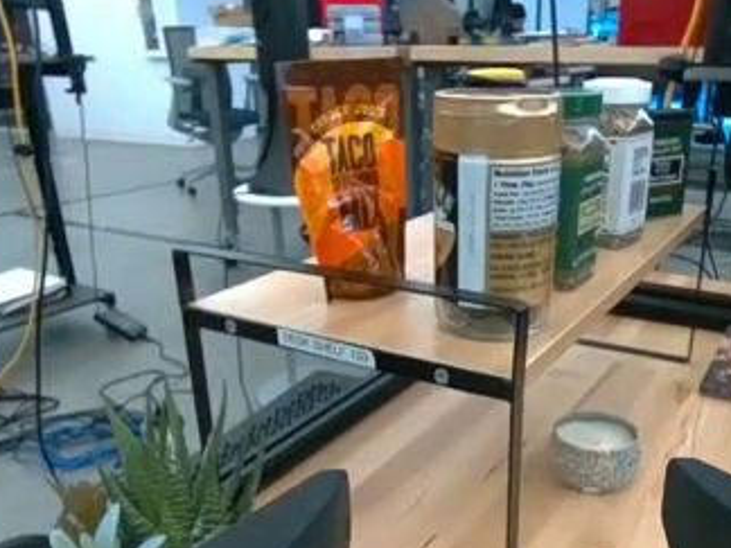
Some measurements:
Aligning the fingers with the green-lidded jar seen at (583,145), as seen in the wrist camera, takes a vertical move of 3.9 cm up.
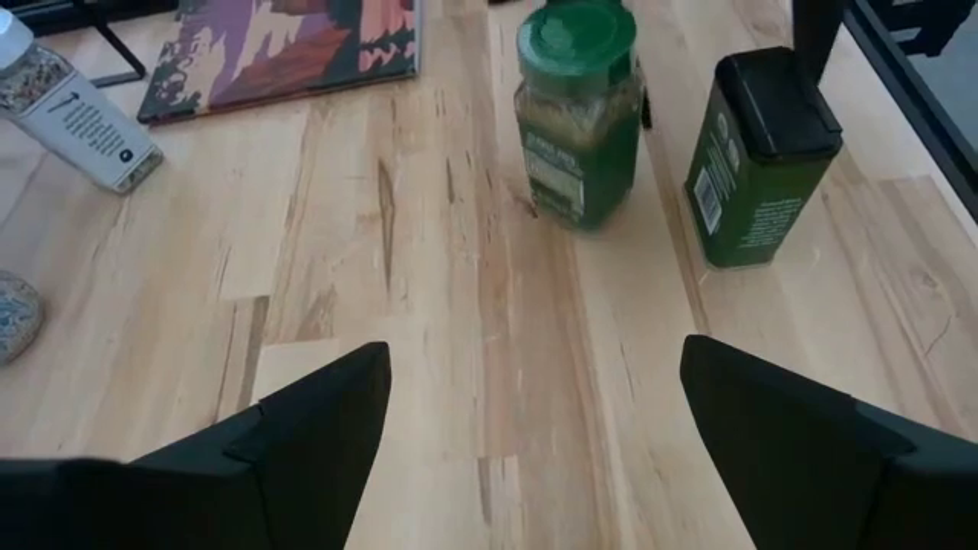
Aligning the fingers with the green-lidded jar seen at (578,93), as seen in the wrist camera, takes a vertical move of 5.8 cm up.
